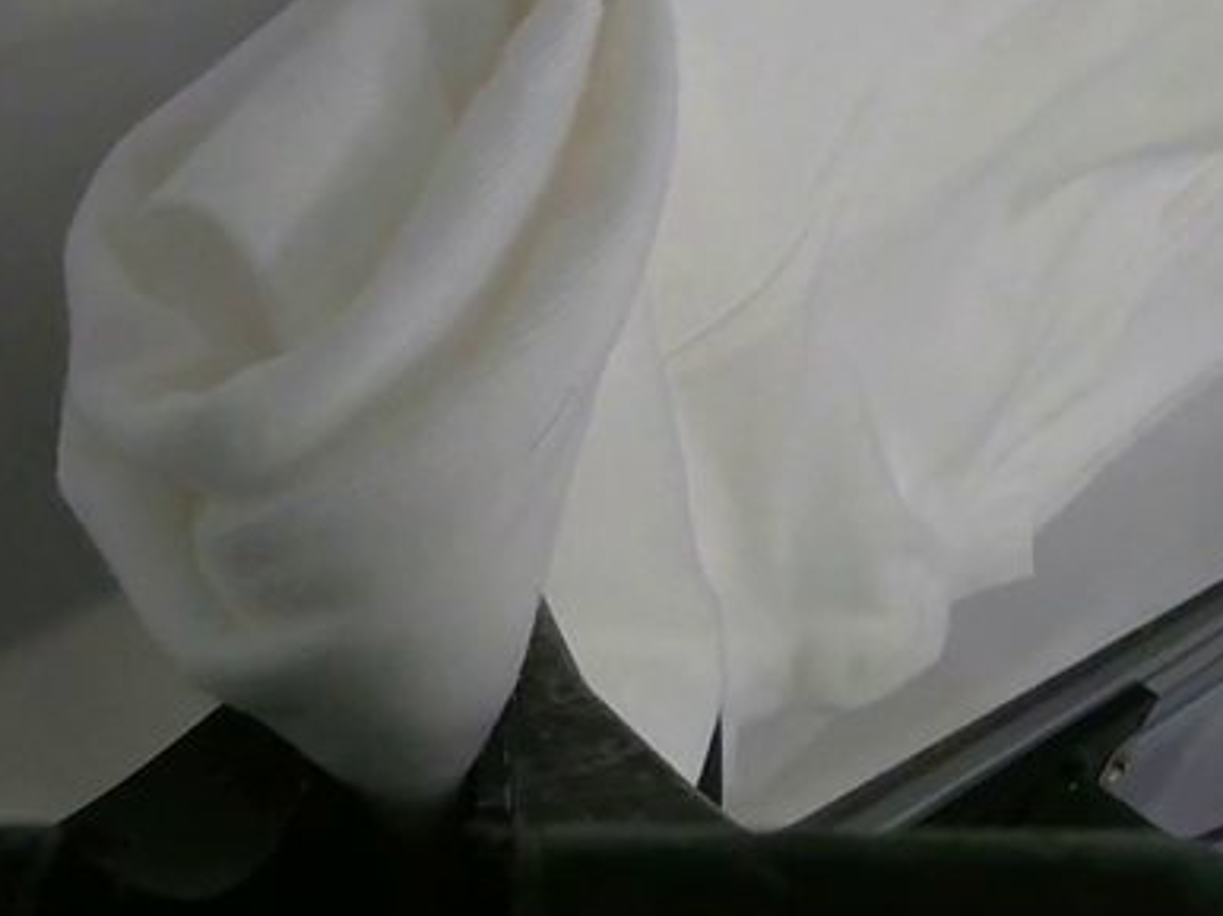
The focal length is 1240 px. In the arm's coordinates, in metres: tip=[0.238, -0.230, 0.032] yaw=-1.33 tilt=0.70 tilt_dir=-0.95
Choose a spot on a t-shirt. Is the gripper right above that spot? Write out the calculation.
T-shirt: at (388, 388)
Where the gripper would land: (340, 509)
Offset right in the picture ~ -0.018 m, ignoring height (the point only appears right of the landing spot because of the viewpoint)
Offset up in the picture ~ 0.048 m
Picture right, in the arm's axes = (cos(yaw), sin(yaw)) = (cos(-1.33), sin(-1.33)) = (0.238, -0.971)
Picture up, in the arm's axes = (-sin(yaw), cos(yaw)) = (0.971, 0.238)
Move = offset right * picture right + offset up * picture up = -0.018 * (0.238, -0.971) + 0.048 * (0.971, 0.238) = (0.042, 0.029) m
New position = tip + move = (0.238, -0.230) + (0.042, 0.029) = (0.280, -0.201) m
Length of the move = sqrt(0.042**2 + 0.029**2) = 0.051 m
Lined up (within 0.02 m)? 0.051 >= 0.02, so no
